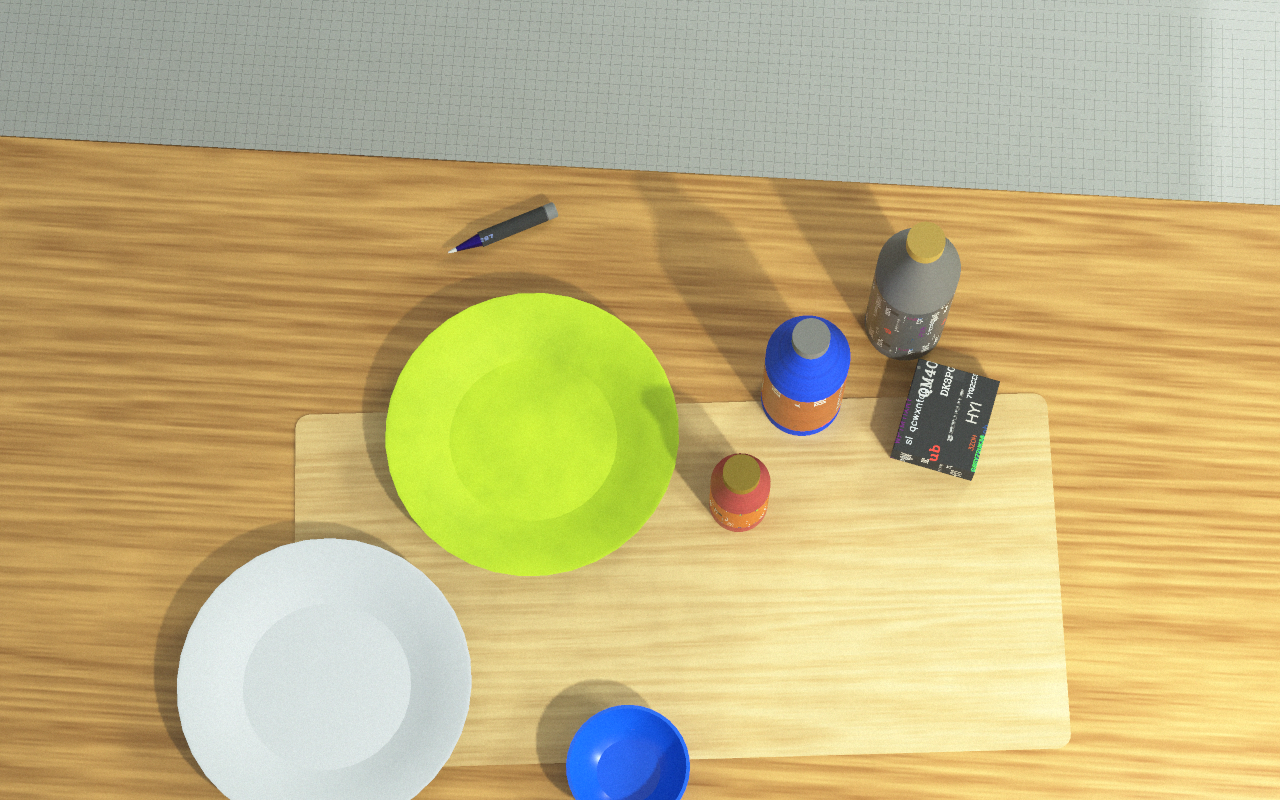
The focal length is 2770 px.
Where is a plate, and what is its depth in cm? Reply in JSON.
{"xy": [532, 434], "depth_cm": 232.6}
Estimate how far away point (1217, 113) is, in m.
3.33
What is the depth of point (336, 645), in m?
2.28
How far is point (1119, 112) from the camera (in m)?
3.34
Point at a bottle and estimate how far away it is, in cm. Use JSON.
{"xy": [912, 292], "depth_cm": 219.3}
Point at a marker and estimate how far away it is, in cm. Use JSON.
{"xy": [509, 227], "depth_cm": 236.9}
